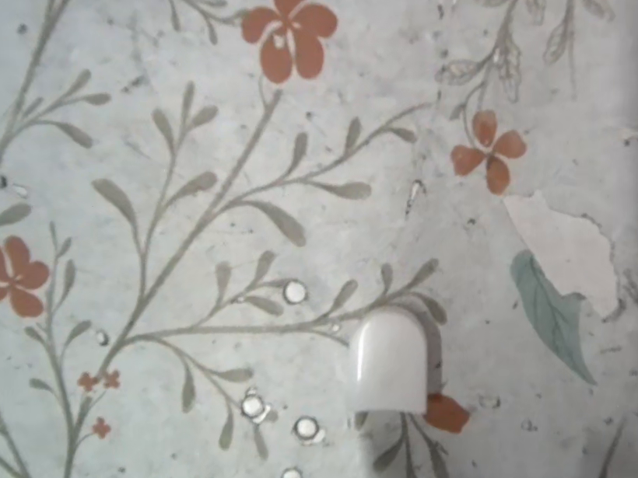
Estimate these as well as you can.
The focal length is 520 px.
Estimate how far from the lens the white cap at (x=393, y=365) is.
0.110 m
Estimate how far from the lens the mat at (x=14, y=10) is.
0.119 m
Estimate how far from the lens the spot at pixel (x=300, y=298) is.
0.116 m
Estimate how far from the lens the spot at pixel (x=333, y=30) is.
0.105 m
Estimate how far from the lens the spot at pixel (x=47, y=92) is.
0.121 m
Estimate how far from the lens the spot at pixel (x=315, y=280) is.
0.115 m
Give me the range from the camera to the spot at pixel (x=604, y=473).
0.107 m
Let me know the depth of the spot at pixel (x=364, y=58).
0.105 m
